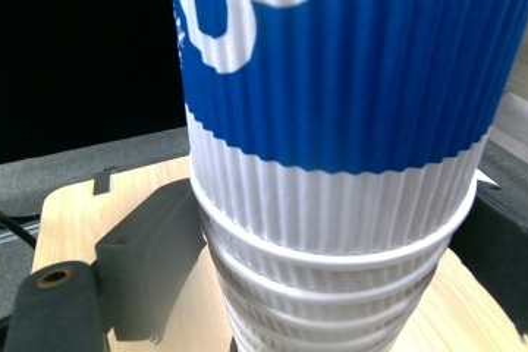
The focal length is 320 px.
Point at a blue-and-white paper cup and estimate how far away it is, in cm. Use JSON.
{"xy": [342, 90], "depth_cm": 4.2}
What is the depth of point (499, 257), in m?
0.076
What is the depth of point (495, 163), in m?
1.529
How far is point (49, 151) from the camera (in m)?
1.291
